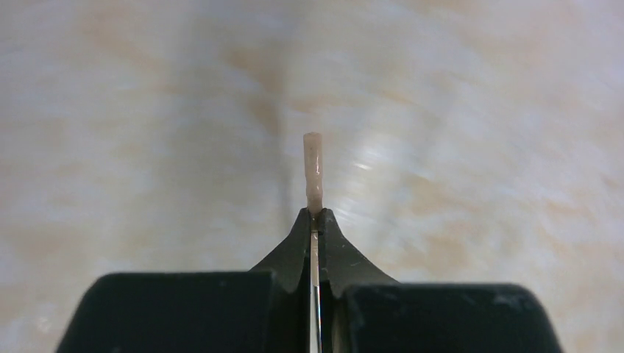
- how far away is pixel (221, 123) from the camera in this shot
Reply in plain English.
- The z-distance from the camera to pixel (221, 123) is 15.9 cm.
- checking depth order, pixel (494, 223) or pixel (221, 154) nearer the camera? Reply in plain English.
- Between pixel (494, 223) and pixel (221, 154), the one that comes first in depth is pixel (221, 154).
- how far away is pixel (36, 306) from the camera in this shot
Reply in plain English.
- The depth of pixel (36, 306) is 16.8 cm.
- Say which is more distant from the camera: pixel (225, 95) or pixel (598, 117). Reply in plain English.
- Given pixel (225, 95) and pixel (598, 117), the farther one from the lens is pixel (598, 117).
